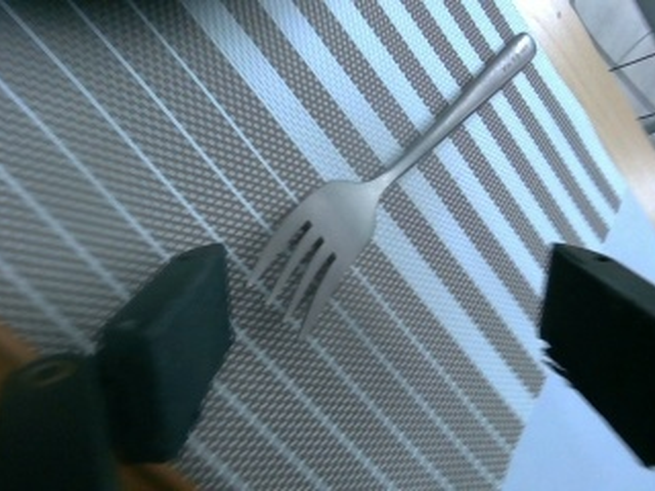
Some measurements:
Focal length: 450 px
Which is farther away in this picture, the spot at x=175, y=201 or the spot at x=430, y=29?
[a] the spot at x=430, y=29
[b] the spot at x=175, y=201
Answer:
a
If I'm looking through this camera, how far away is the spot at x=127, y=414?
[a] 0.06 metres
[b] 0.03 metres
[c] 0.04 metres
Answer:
a
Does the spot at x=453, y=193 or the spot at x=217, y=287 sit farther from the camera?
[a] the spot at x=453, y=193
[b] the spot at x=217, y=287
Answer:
a
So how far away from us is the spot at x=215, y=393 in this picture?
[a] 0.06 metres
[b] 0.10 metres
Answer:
b
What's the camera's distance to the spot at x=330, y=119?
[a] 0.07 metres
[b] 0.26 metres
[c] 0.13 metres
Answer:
c
